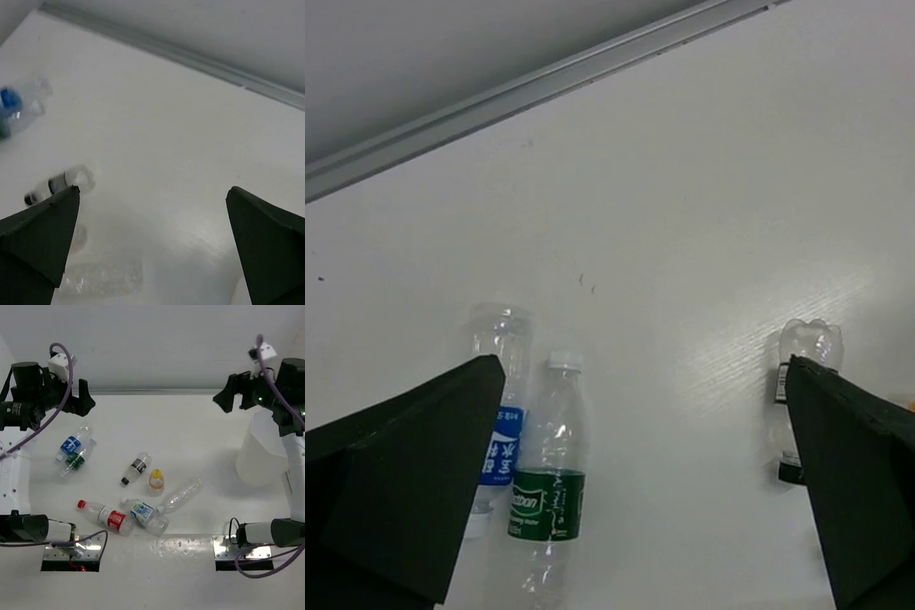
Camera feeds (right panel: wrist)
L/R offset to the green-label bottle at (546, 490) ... left by 9.2 cm
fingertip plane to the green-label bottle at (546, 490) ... 7.3 cm
